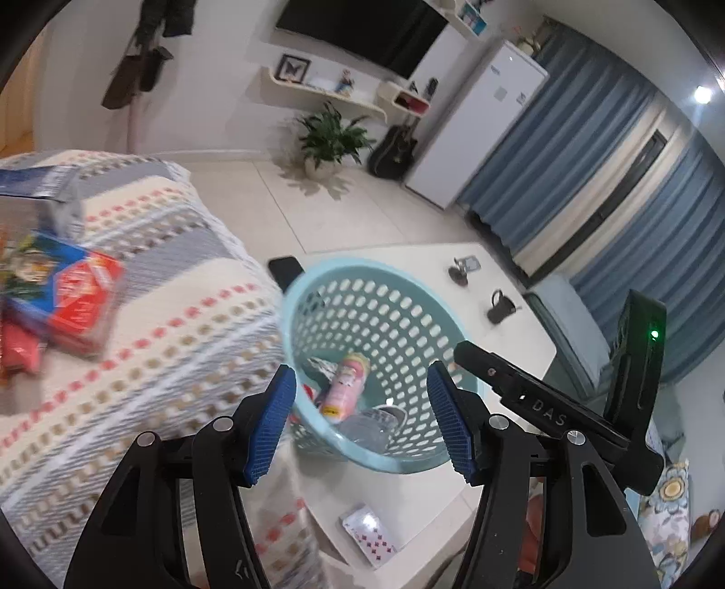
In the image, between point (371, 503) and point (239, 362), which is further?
point (371, 503)

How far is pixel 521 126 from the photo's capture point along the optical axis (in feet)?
5.650

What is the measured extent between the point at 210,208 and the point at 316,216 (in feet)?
1.900

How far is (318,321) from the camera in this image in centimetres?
38.2

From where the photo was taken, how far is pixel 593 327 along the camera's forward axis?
4.885 feet

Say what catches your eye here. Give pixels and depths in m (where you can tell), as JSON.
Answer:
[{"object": "clear bottle", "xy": [369, 426]}, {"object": "blanket-covered sofa", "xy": [172, 345], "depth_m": 0.121}, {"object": "snack packets", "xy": [68, 290]}, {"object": "blue basket", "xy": [317, 272], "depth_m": 0.305}]

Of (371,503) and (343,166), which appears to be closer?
(371,503)

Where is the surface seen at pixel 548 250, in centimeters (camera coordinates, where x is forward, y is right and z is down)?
(190.4, 153.5, -40.3)

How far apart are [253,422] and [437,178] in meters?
2.413

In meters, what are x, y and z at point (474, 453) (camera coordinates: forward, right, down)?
(0.064, 0.031, 0.042)

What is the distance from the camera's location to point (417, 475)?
457 mm

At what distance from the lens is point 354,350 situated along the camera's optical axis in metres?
0.475

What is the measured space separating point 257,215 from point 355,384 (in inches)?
44.17

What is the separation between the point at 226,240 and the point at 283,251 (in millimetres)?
1071

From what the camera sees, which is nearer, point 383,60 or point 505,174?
point 383,60

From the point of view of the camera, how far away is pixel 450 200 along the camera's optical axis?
2.230 metres

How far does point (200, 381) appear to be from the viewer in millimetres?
119

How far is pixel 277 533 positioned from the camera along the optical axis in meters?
0.094
